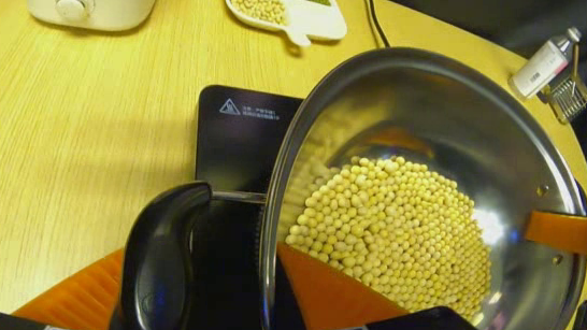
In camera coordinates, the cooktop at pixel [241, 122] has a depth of 21.0 cm.
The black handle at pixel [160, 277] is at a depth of 9.4 cm.
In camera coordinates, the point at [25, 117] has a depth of 19.7 cm.
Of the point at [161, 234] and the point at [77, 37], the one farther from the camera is the point at [77, 37].
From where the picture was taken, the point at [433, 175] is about 25.6 cm away.
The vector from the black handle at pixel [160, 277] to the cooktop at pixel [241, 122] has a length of 13.6 cm.
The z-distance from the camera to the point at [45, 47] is 22.8 cm.
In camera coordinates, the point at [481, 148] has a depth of 25.6 cm.
